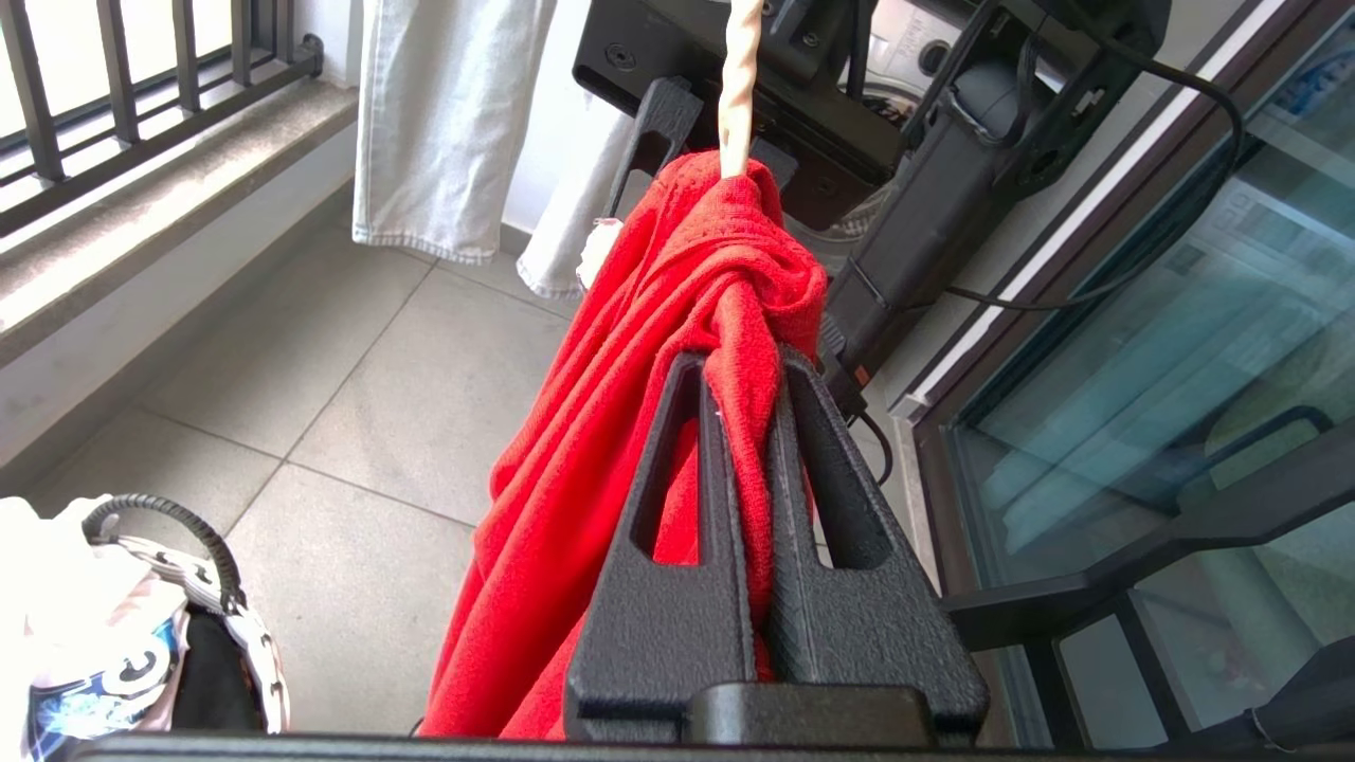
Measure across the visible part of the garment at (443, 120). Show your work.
Physical size ≈ 19.5 cm
Edge pixels: (359, 107), (526, 134)
Size in the image = sqrt((526 - 359)^2 + (134 - 107)^2) = 169 px
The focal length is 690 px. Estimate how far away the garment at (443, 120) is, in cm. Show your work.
Depth = focal length * physical size / size in the image = 690 * 19.5 / 169 = 79.6 cm
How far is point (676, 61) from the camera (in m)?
0.22
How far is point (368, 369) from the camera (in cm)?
126.8
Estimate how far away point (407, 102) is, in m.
0.82
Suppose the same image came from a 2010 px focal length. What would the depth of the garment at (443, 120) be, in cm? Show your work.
Depth = focal length * physical size / size in the image = 2010 * 19.5 / 169 = 231.9 cm
